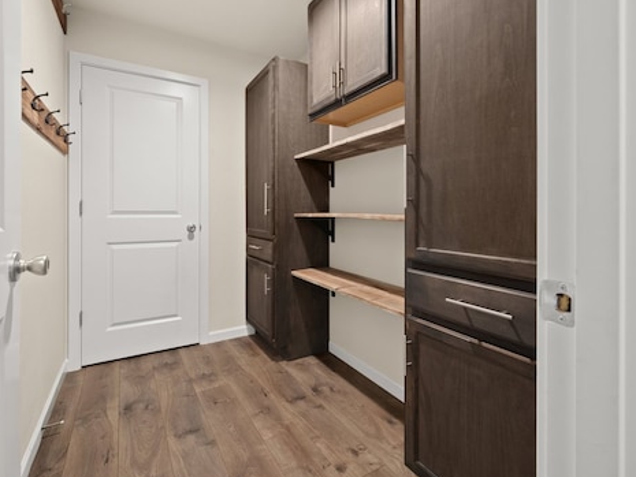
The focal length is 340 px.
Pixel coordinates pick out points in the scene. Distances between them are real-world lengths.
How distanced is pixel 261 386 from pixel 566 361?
1.94 m

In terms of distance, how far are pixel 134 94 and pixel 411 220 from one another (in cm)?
228

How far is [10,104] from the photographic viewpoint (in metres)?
0.68

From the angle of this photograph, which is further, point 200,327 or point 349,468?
point 200,327

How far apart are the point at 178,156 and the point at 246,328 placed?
5.08 ft

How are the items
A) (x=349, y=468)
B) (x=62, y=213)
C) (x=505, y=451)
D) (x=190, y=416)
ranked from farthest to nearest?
1. (x=62, y=213)
2. (x=190, y=416)
3. (x=349, y=468)
4. (x=505, y=451)

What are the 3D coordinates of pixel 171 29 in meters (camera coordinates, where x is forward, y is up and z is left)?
(2.46, 1.61, 1.12)

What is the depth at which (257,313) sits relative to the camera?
8.89ft

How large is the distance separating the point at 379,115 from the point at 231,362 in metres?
1.96

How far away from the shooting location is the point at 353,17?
5.27 feet

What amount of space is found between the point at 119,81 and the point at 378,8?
192cm

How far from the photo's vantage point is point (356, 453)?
5.17 feet

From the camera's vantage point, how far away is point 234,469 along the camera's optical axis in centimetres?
147

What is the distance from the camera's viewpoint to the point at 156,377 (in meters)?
2.23

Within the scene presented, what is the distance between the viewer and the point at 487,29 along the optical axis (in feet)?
2.96

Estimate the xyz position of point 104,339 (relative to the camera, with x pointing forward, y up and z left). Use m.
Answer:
(2.41, -0.71, 1.51)

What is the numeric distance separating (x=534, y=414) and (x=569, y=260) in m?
0.62

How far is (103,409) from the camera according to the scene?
1.89 m

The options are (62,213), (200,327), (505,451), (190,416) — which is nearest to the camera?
(505,451)

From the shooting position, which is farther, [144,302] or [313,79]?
[144,302]

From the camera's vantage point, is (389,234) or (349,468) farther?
(389,234)

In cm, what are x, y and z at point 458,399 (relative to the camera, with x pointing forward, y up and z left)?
(108, -49, -43)

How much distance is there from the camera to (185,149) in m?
2.59
